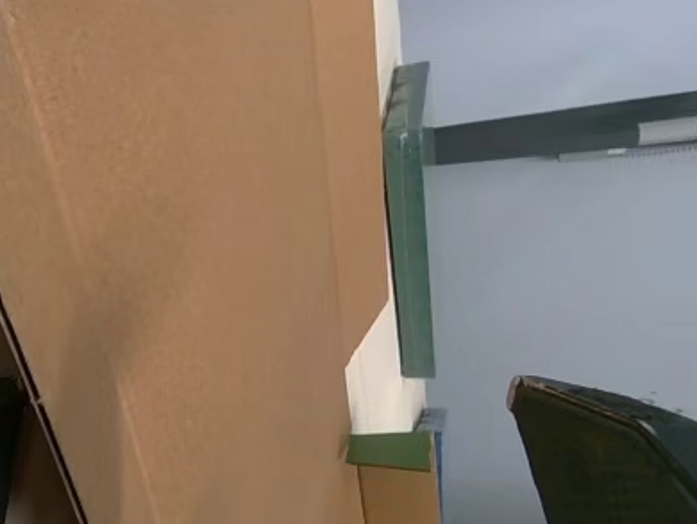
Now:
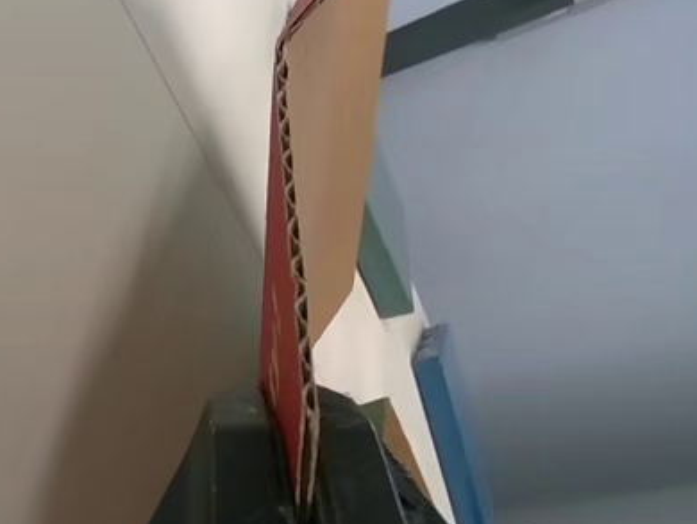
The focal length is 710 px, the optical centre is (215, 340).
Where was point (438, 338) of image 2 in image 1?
[437, 419]
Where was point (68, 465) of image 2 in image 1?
hidden
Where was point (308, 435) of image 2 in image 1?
on the gripper
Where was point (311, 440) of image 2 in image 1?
on the gripper
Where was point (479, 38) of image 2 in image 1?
[543, 152]
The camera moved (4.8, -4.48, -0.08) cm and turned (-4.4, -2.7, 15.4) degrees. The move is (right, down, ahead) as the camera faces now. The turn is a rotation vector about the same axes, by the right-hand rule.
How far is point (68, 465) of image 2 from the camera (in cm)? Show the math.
Match in image 1: hidden, so can't triangulate
Depth by eye ≈ 19.8 cm
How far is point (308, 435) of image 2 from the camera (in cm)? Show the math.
Match in image 1: it moves with the camera, so can't triangulate
Depth by eye ≈ 6.9 cm
